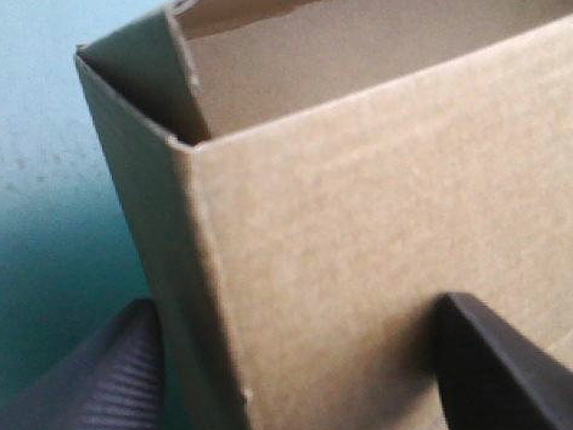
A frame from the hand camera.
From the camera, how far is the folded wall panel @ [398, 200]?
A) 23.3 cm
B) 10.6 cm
B
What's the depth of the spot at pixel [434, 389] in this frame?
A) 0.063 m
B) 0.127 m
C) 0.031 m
B
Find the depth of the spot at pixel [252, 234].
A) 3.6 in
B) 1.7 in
A
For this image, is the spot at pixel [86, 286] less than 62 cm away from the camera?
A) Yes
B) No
A
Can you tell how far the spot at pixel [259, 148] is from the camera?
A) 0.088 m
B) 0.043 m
A
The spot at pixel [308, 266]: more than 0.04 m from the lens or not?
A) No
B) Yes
B
